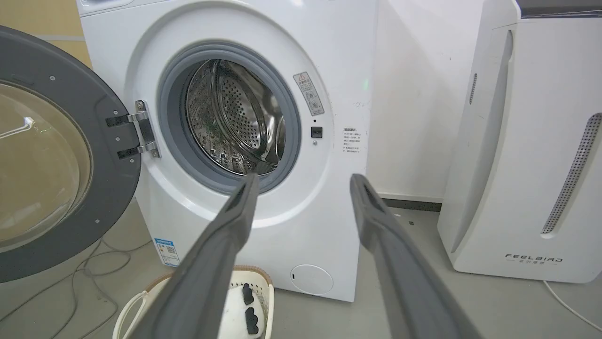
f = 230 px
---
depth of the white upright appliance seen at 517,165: 20.1 inches
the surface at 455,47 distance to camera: 29.1 inches
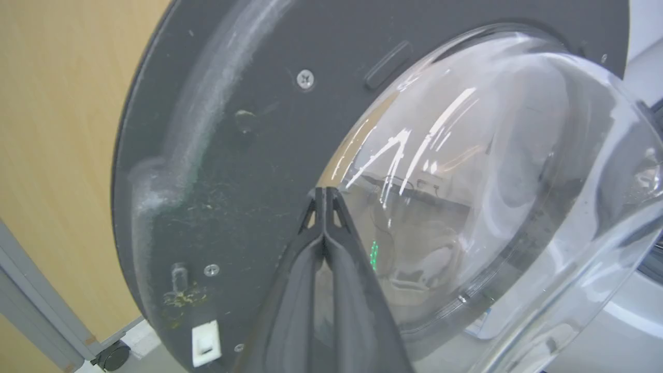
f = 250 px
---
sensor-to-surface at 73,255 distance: 14.5 inches
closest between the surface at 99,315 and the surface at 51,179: the surface at 51,179
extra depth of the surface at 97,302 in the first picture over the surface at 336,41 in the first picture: 11.7 inches
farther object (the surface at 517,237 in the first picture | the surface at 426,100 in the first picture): the surface at 426,100 in the first picture
